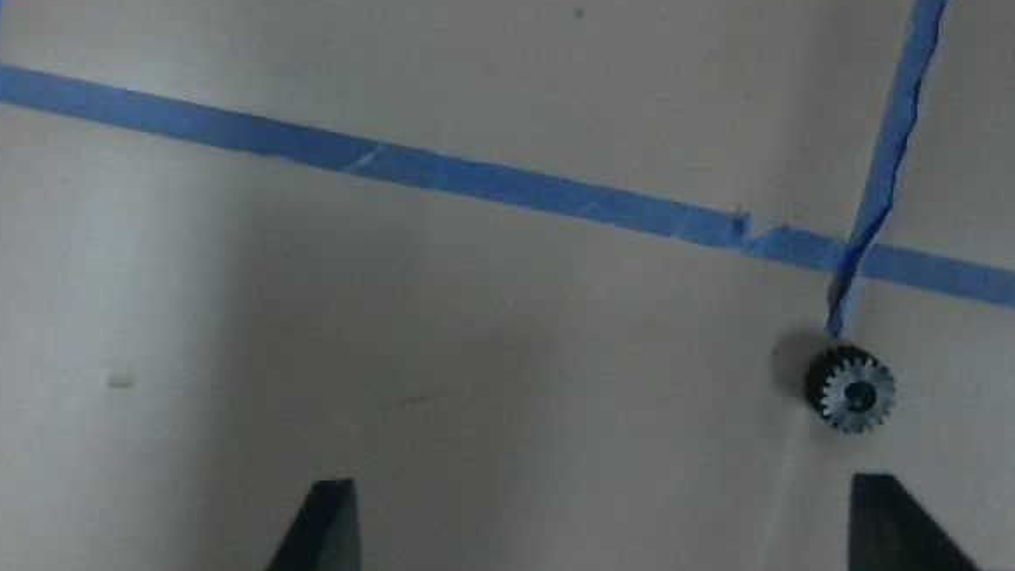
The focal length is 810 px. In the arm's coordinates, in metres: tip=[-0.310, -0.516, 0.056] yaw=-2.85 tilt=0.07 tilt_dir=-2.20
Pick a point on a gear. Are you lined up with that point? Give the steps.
Gear: at (850, 385)
Where the gripper would land: (569, 394)
Offset right in the image ≈ 0.077 m
Offset up in the image ≈ 0.001 m
Image right, in the arm's axes = (cos(yaw), sin(yaw)) = (cos(-2.85), sin(-2.85)) = (-0.958, -0.287)
Image up, in the arm's axes = (-sin(yaw), cos(yaw)) = (0.287, -0.958)
Move = offset right × image right + offset up × image up = 0.077 × (-0.958, -0.287) + 0.001 × (0.287, -0.958) = (-0.073, -0.023) m
New position = tip + move = (-0.310, -0.516) + (-0.073, -0.023) = (-0.383, -0.539) m
Length of the move = √((-0.073)² + (-0.023)²) = 0.077 m
Lined up (within 0.02 m)? 0.077 ≥ 0.02, so no
